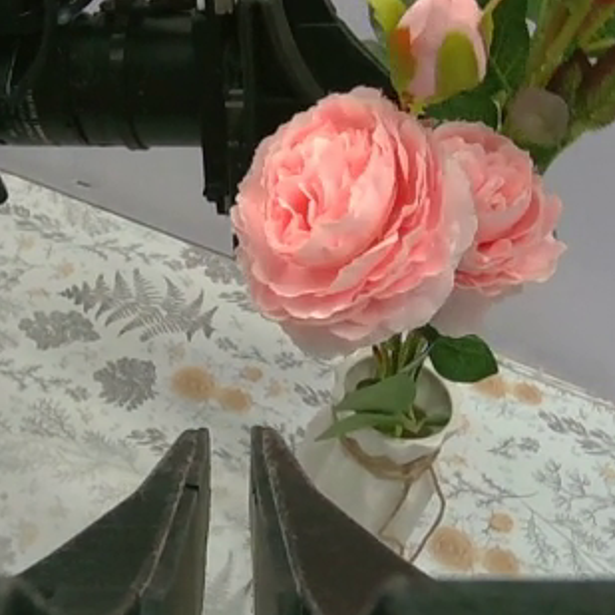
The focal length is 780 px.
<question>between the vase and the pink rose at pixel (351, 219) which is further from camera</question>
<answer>vase</answer>
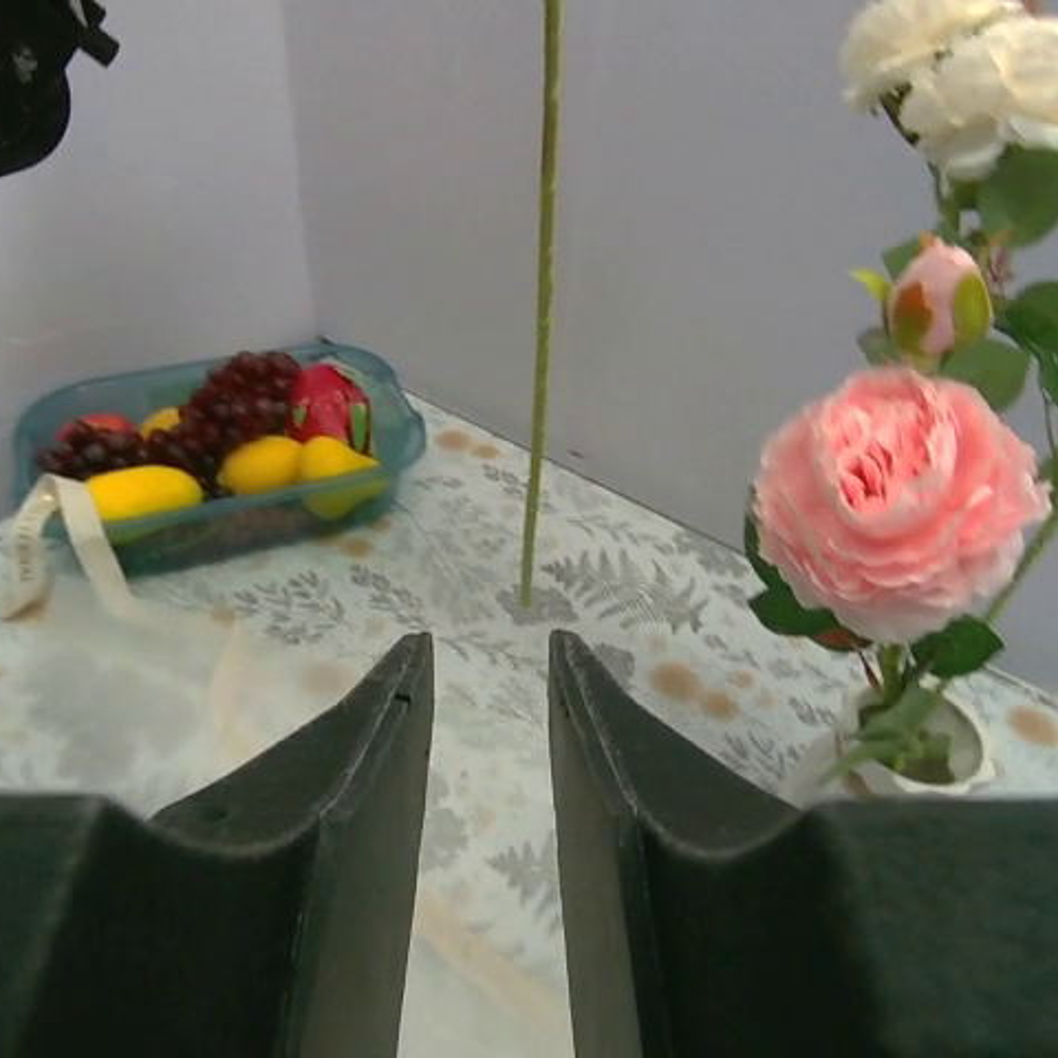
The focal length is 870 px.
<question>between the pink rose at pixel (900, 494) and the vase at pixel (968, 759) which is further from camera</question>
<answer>vase</answer>
